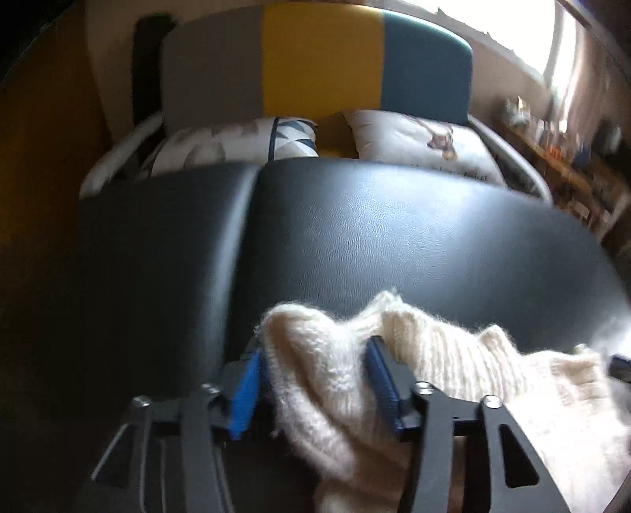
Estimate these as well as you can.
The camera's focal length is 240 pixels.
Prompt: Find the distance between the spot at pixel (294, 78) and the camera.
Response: 55.8 cm

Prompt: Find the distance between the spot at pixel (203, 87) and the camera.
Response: 54.1 cm

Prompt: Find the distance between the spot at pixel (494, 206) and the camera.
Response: 28.1 cm

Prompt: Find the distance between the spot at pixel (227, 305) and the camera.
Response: 18.1 cm

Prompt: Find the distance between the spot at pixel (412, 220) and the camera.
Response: 24.3 cm

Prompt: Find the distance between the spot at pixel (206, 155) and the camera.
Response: 48.8 cm

